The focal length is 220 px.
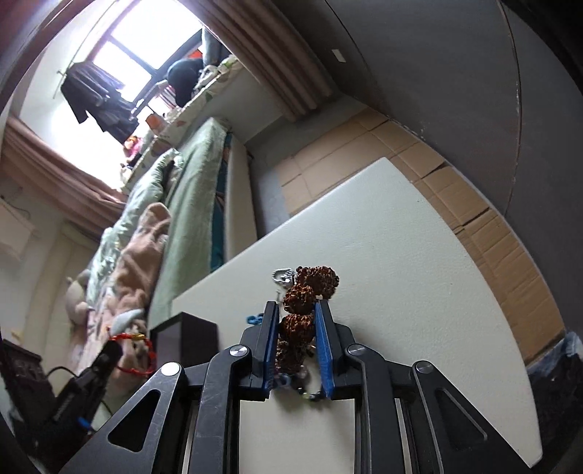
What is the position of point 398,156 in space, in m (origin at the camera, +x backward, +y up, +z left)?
(-0.791, 0.388, -0.424)

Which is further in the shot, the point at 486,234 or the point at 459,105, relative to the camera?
the point at 486,234

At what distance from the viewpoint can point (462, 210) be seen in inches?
21.67

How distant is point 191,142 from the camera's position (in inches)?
44.64

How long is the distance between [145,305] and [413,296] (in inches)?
21.67

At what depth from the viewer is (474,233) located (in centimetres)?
50.1

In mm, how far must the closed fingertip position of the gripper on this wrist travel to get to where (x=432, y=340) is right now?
108

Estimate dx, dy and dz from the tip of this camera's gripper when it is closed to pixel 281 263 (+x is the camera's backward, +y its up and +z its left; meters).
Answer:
(-0.141, 0.021, 0.017)

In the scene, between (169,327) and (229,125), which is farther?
(229,125)

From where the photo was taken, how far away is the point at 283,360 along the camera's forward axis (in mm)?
116

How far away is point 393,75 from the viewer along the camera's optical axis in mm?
570

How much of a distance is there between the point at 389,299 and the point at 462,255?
0.074m

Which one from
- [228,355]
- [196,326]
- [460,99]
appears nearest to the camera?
[228,355]

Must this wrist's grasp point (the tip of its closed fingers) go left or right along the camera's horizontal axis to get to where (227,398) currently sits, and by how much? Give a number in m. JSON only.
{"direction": "left", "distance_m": 0.020}

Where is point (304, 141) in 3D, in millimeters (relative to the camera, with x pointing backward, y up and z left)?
(-1253, 667, -57)

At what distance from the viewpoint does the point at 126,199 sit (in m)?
1.559

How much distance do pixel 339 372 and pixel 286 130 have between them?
1.649m

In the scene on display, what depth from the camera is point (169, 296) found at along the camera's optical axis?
0.415 meters

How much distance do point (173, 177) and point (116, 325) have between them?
0.674 m

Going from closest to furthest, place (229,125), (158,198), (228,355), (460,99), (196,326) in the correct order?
(228,355), (196,326), (460,99), (158,198), (229,125)

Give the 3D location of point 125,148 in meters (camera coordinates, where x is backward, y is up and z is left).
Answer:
(-1.793, 1.155, 1.913)

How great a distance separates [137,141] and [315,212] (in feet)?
8.742

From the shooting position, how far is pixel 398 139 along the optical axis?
828mm

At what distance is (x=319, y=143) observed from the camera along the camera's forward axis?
3.788ft

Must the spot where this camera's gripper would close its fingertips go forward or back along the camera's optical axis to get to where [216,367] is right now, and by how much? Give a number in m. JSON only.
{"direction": "back", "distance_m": 0.064}

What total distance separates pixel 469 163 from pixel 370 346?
27.00 inches

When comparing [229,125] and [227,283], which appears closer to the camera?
[227,283]
